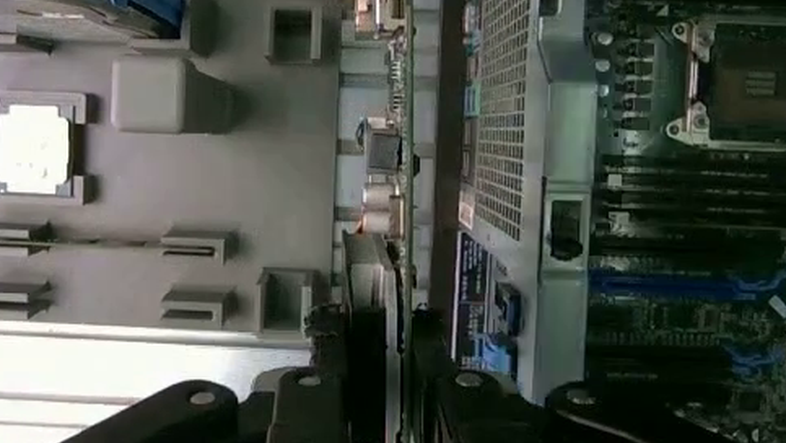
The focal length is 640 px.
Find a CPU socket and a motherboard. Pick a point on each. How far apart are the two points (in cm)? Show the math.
CPU socket: at (762, 72), depth ≈ 35.5 cm
Motherboard: at (726, 250), depth ≈ 35.9 cm
Difference in the image plane ≈ 10.2 cm
Depth difference = 35.9 - 35.5 = 0.4 cm
Straight-line distance = √(difference in the image plane² + depth difference²) = √(10.2² + 0.4²) = 10.2 cm
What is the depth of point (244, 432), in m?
0.099
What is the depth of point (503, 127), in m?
0.272
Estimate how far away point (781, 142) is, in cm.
35.7
